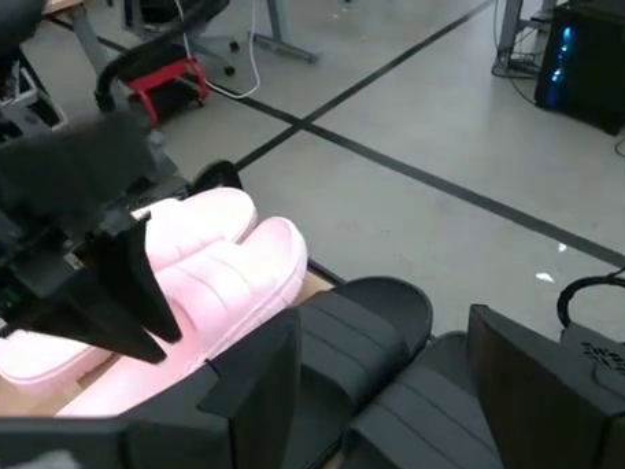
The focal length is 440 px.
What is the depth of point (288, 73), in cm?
284.1
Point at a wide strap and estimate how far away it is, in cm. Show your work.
Position in the image: (354, 347)
Opposite edges: (299, 307), (388, 381)
Size in the image = sqrt((388 - 299)**2 + (381 - 307)**2) = 116 px
Real size ~ 8.3 cm
Depth = focal length * real size / size in the image = 440 * 8.3 / 116 = 31.5 cm
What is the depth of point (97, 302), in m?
0.233
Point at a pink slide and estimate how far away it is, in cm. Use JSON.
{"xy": [232, 285], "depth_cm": 33.7}
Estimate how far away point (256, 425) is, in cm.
6.9
